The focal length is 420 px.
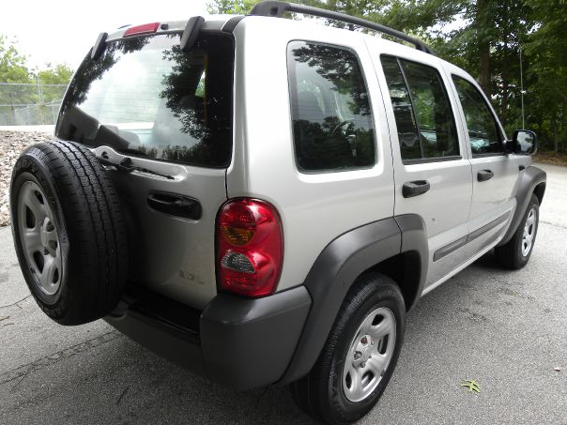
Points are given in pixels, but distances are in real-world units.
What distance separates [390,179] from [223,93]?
3.04 feet

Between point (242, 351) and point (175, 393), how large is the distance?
1.00m

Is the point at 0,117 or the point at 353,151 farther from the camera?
the point at 0,117

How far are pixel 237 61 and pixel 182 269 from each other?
2.84 ft

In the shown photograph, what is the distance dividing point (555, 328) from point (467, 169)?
4.48 ft

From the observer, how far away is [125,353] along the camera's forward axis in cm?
267

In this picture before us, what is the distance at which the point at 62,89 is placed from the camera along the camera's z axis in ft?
67.8

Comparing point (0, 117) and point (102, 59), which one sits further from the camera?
point (0, 117)

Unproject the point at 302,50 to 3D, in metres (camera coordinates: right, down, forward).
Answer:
(0.08, -0.69, 1.78)

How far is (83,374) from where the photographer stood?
2459 mm

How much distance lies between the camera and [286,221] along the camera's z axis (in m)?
1.59

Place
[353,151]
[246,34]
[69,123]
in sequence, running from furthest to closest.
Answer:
[69,123] > [353,151] > [246,34]

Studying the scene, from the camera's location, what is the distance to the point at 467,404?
7.32 ft

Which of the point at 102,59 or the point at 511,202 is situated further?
the point at 511,202

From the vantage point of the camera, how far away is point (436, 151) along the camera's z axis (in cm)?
252

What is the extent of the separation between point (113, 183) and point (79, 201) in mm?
241

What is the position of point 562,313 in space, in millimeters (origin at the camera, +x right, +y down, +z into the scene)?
(2146, 779, 3246)

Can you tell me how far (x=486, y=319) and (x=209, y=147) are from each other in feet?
8.46

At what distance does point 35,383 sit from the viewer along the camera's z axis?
2.39m

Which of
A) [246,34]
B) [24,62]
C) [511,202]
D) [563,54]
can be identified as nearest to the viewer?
[246,34]

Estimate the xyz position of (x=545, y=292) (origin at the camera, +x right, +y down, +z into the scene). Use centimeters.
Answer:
(226, 69, 364)

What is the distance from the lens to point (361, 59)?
2.04m

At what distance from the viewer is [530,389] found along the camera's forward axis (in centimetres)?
236
